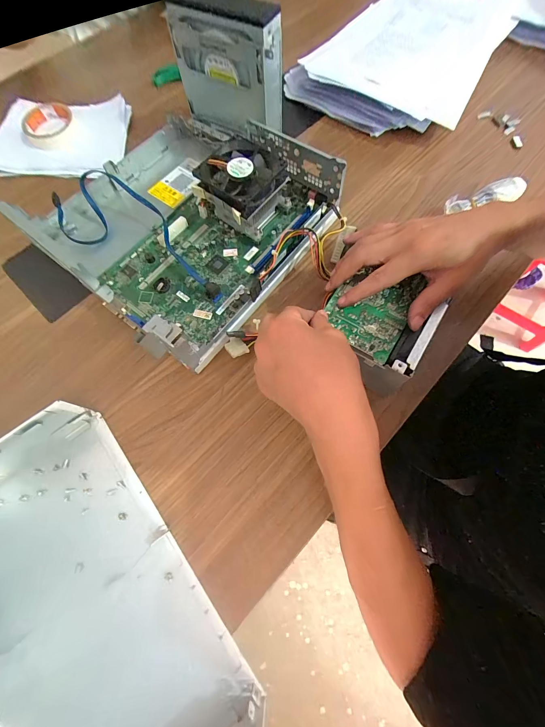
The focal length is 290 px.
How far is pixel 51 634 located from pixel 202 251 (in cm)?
45.3

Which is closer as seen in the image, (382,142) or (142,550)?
(142,550)

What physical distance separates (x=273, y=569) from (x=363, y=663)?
84.5 cm

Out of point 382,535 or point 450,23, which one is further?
point 450,23

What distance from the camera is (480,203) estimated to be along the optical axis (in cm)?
42.4

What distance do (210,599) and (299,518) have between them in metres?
0.11

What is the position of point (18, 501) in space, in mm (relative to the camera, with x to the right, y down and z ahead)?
(-280, 151, 320)

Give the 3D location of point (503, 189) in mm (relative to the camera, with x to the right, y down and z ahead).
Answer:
(333, -251, 417)

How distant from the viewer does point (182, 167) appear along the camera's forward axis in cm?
47.5

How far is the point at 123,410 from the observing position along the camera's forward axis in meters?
0.35

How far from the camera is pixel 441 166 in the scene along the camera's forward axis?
492 mm

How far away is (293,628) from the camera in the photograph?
0.84m

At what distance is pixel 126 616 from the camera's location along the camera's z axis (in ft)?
0.92

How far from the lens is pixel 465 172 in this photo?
48.3 cm

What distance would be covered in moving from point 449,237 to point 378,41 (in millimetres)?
651

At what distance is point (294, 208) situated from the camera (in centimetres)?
44.5

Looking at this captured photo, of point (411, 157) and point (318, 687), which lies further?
point (318, 687)

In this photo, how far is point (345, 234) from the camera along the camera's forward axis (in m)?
0.40

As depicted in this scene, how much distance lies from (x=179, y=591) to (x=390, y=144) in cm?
72.1

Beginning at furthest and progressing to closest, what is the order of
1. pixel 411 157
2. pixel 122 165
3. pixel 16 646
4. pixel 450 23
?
pixel 450 23
pixel 411 157
pixel 122 165
pixel 16 646

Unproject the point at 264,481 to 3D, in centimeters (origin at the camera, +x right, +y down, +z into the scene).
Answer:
(-0.9, 12.9, 32.0)

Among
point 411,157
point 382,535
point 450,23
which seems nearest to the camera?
point 382,535

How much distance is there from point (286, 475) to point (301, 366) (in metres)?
0.16
